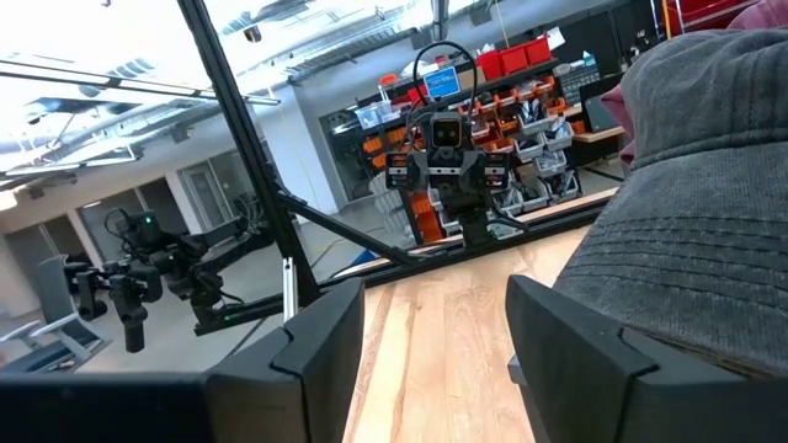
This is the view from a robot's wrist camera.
Is the gripper's aim off the dark grey hat by no more than 1 in?
(A) No
(B) Yes
A
Let me know the depth of the dark grey hat.
(A) 4.7 in
(B) 1.0 in
(C) 2.2 in
(D) 0.5 in
A
